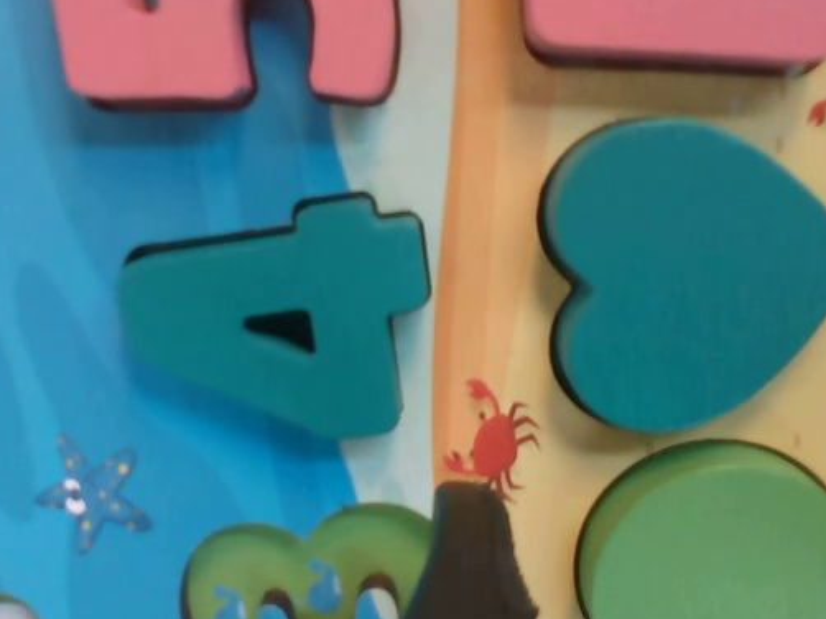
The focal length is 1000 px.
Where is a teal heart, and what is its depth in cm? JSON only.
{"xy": [705, 262], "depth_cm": 11.8}
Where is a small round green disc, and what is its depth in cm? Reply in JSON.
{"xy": [726, 583], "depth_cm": 12.7}
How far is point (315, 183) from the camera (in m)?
0.127
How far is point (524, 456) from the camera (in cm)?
13.2
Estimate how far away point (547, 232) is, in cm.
12.2
